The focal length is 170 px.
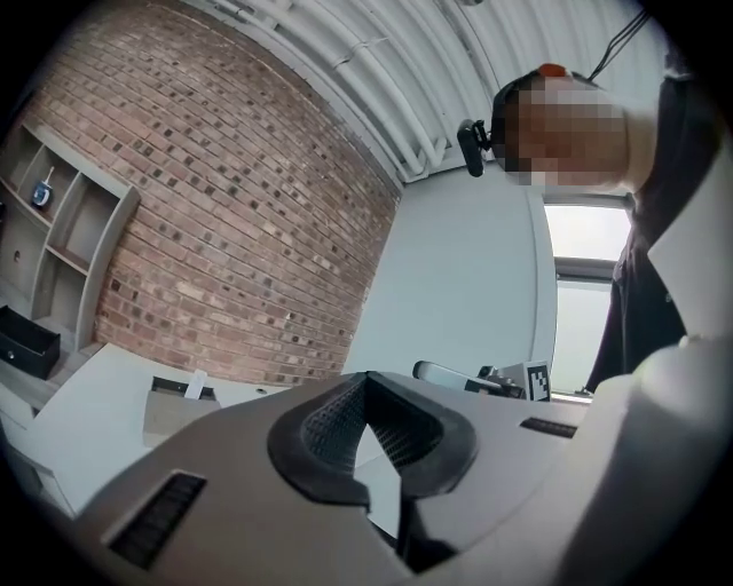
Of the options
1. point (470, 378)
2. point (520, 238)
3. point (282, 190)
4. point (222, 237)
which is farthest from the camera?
point (520, 238)

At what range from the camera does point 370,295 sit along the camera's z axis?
1.299 metres

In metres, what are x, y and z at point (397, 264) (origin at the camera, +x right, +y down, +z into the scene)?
(0.248, -0.189, 1.275)

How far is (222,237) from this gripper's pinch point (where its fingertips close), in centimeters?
84.3

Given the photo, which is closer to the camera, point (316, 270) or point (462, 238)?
point (316, 270)

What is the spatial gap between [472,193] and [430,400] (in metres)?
1.595

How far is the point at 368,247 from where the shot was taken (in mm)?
1265

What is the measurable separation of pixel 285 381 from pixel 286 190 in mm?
1048

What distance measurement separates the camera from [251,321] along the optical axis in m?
0.732

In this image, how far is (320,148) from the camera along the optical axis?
88.5 cm

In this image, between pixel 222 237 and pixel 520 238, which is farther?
pixel 520 238

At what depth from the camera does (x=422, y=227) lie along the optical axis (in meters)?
1.291

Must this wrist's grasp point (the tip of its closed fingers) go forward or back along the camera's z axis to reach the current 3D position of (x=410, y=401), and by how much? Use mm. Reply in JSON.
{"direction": "back", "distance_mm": 41}

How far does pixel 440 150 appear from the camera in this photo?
1.125 m

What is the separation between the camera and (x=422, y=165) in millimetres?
1180

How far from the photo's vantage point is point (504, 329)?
74.9 cm

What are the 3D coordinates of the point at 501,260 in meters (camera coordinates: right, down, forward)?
(0.819, -0.180, 0.879)

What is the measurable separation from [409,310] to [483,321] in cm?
44.6

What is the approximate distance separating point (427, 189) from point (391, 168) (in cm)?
39.0

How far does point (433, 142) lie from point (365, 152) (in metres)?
0.670

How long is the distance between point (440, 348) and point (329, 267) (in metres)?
0.801

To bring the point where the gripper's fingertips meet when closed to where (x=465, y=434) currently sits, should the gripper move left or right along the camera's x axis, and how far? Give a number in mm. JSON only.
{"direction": "right", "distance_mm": 25}

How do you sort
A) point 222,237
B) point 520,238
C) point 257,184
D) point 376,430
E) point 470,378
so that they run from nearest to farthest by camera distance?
point 376,430 < point 470,378 < point 222,237 < point 257,184 < point 520,238

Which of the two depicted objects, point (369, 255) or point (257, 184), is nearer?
point (257, 184)

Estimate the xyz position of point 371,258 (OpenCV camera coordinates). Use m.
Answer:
(0.051, -0.245, 1.303)

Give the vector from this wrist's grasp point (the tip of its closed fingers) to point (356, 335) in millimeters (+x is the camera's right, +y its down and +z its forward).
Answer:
(-67, 278, 1114)

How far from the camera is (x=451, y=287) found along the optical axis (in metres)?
0.995
